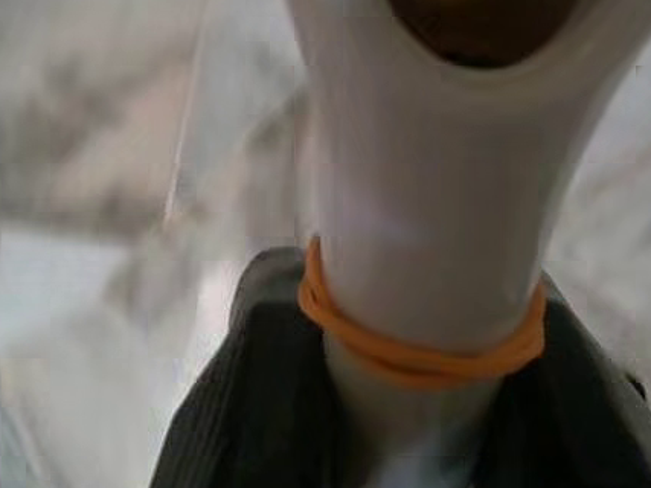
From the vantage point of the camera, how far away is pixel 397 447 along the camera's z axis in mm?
67

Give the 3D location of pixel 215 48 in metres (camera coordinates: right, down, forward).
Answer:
(-0.122, -0.219, 0.695)

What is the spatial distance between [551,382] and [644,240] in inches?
28.20

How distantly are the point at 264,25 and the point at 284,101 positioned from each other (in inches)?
3.67

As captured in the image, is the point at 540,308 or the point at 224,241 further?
the point at 224,241

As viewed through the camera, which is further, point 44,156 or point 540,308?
point 44,156

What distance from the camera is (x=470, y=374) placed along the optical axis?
0.199ft

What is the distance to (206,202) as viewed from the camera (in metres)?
0.67

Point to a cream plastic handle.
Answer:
[435,221]

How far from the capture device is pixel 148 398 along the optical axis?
657 mm

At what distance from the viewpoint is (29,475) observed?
2.126ft

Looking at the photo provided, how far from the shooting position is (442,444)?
6.8 centimetres

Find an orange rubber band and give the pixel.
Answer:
[409,353]

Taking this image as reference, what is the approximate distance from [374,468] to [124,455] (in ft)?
2.13

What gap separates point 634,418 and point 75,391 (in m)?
0.68

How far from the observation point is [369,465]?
0.07 meters

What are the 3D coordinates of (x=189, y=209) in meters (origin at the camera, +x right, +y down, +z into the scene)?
(-0.145, -0.037, 0.669)

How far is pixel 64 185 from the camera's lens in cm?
66.9
